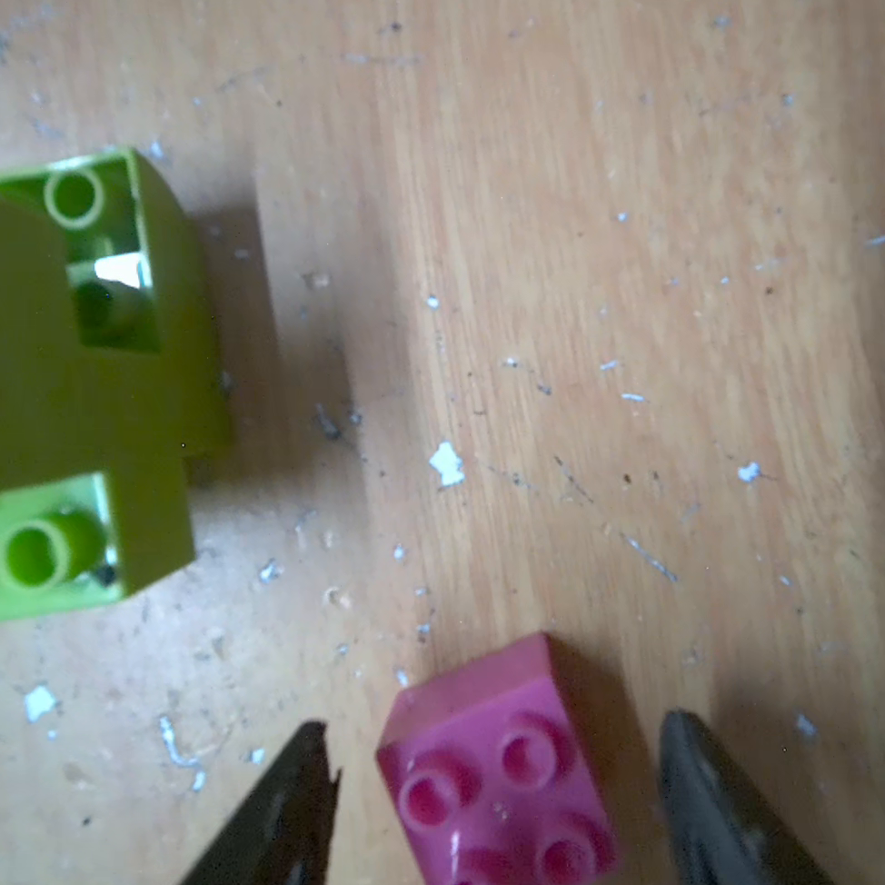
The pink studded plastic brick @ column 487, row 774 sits 0.3 centimeters from the gripper's fingertips.
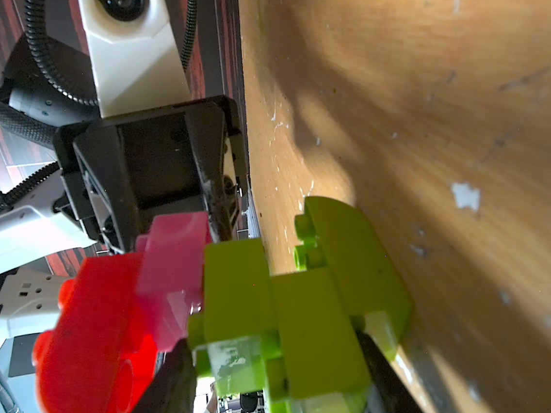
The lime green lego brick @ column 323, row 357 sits 2.6 centimeters from the gripper's fingertips.
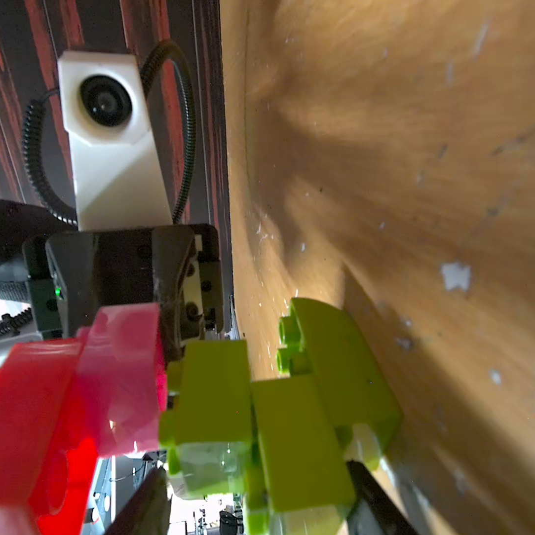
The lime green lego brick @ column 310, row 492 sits 3.0 centimeters from the gripper's fingertips.
